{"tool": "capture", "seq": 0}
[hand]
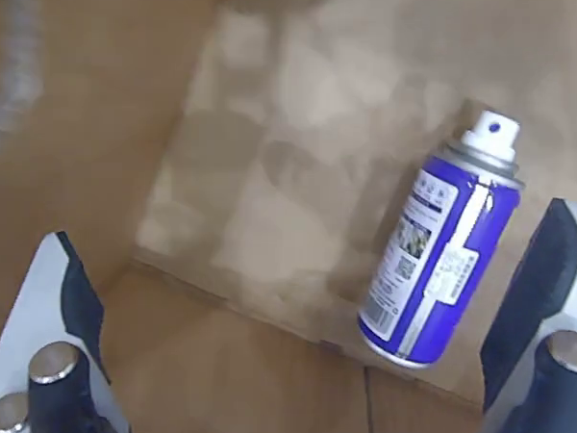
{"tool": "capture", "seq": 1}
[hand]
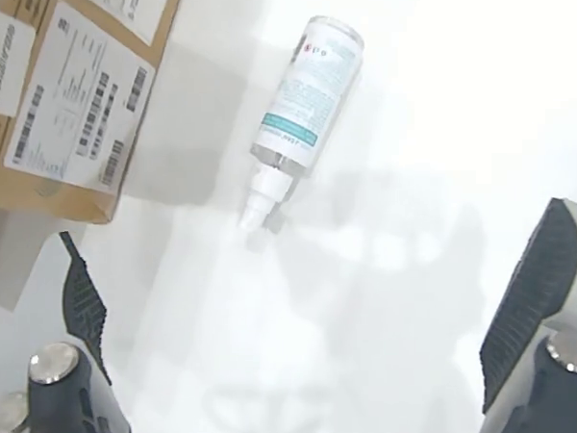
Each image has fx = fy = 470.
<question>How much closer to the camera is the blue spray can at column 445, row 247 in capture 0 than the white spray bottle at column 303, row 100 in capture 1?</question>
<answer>87 mm</answer>
